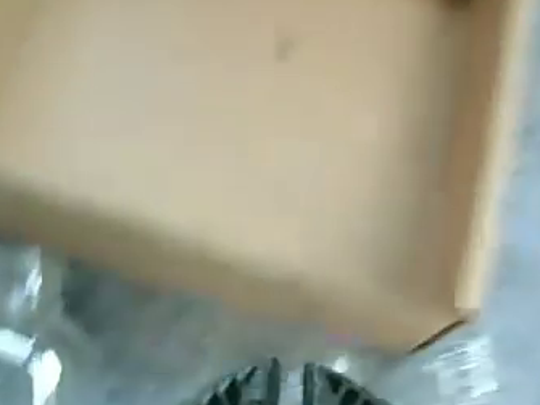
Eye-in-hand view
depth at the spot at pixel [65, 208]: 7.2 in
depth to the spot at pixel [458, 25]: 10.6 in
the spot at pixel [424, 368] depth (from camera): 8.5 in
